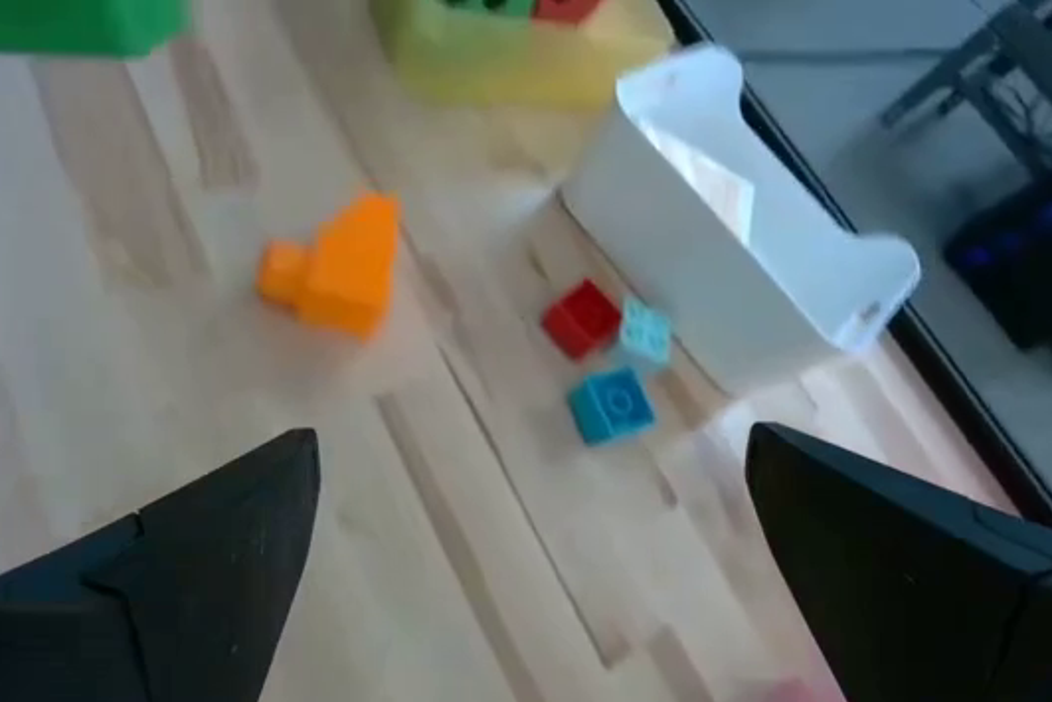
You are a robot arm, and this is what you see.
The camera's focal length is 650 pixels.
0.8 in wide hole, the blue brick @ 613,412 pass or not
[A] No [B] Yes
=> A
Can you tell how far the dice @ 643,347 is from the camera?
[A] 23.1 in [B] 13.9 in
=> B
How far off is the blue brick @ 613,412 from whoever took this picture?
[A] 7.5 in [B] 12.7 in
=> B
